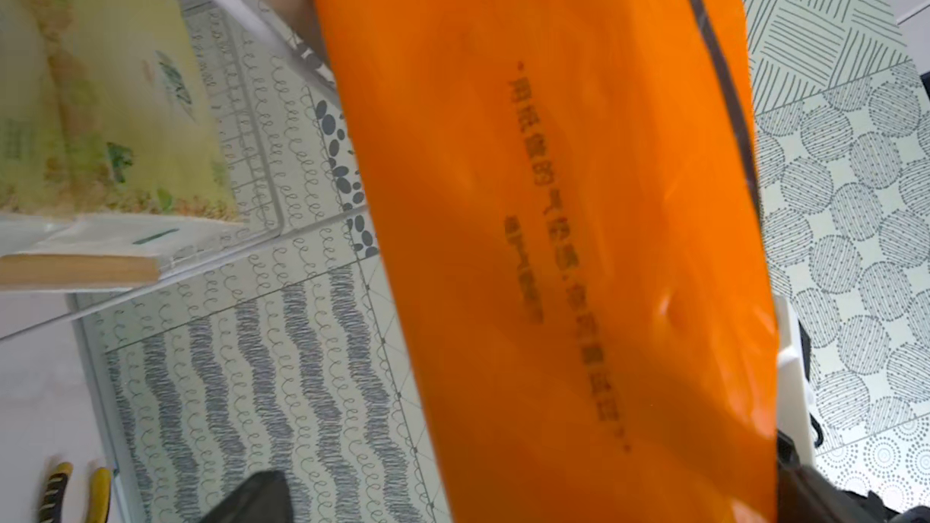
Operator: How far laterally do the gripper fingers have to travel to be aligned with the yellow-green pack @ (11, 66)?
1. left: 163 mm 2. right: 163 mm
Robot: 1. left: 163 mm
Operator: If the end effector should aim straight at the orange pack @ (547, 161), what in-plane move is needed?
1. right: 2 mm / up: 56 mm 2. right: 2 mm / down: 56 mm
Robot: 1. right: 2 mm / up: 56 mm
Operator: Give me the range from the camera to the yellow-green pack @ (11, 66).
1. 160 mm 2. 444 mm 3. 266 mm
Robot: 1. 160 mm
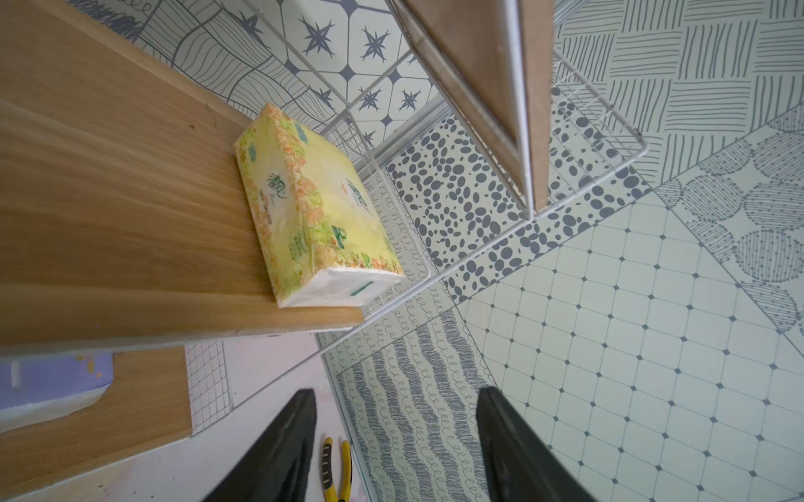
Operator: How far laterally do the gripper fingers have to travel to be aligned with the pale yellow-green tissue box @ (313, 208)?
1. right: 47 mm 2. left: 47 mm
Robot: 2. left: 47 mm
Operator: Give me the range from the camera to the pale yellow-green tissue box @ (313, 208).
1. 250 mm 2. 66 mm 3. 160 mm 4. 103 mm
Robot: 3. 160 mm
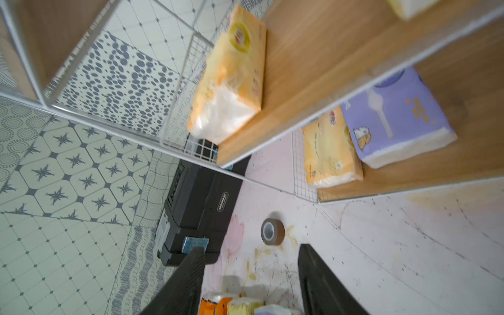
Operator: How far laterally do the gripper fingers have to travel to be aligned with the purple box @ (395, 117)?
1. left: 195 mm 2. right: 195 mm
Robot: 2. right: 195 mm
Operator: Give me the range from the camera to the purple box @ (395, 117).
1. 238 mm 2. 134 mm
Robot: 1. 238 mm
